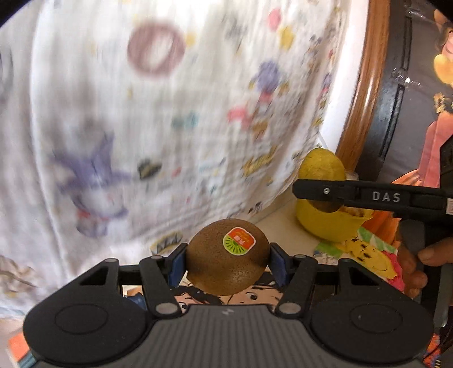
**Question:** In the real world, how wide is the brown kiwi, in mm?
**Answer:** 52 mm

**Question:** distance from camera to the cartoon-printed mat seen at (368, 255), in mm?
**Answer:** 439 mm

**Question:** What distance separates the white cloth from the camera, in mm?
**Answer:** 108 mm

